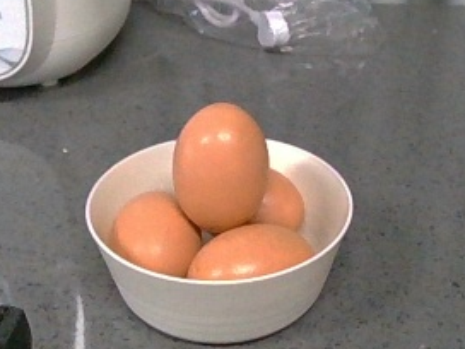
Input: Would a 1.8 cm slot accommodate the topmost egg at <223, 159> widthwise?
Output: no
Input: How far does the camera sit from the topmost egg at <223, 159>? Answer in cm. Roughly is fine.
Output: 29
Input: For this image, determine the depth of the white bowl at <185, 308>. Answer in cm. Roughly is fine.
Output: 27
